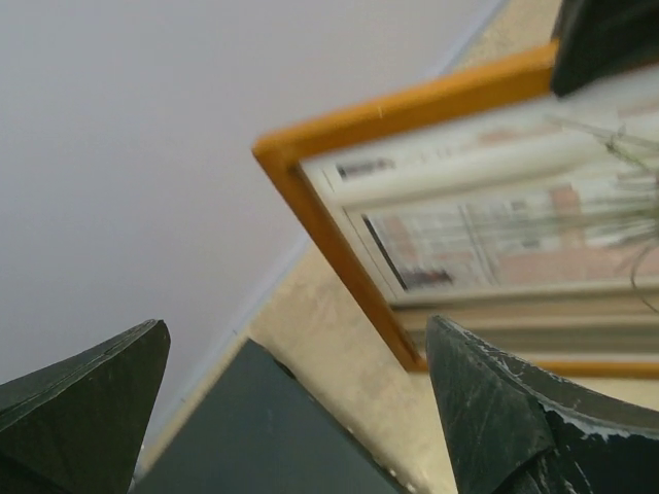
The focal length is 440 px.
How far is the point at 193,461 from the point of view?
0.566 meters

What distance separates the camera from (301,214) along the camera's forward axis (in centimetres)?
35.9

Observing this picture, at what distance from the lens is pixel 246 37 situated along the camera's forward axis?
0.552 metres

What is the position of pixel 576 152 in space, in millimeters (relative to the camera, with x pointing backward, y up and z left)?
(-259, 55, -143)

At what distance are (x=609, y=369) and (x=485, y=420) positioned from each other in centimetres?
39.2

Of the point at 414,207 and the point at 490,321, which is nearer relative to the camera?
the point at 414,207

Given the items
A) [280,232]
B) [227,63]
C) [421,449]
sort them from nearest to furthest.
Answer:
1. [421,449]
2. [227,63]
3. [280,232]

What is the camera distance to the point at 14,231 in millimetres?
485

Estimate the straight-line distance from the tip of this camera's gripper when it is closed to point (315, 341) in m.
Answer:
0.481

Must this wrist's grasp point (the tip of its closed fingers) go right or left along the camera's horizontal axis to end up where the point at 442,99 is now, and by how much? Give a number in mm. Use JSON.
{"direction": "right", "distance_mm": 76}

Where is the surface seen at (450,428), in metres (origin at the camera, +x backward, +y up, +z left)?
(-0.124, -0.051, -0.034)

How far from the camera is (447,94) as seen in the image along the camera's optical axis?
25.2 cm

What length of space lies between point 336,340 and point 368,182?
33.0 cm

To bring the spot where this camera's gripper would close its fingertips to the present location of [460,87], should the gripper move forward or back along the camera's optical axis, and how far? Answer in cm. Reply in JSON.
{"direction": "forward", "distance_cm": 10.0}

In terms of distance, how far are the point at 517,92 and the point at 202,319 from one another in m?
0.567

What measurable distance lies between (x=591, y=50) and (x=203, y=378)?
66.4 cm

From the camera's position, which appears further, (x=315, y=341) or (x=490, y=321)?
(x=315, y=341)

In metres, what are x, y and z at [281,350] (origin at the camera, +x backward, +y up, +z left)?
(-0.640, -0.150, 0.070)

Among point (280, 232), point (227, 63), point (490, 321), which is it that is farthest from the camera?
point (280, 232)

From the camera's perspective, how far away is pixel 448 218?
326 millimetres

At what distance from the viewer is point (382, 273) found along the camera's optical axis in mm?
398

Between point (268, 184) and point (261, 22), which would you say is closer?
point (261, 22)

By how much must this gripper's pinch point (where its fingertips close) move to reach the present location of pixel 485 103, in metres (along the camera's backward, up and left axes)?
(-0.102, 0.107, -0.099)

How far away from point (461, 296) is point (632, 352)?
155 millimetres

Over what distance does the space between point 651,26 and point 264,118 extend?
0.482 meters

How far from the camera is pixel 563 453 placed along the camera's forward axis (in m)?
0.069

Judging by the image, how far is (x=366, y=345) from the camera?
1.884 feet
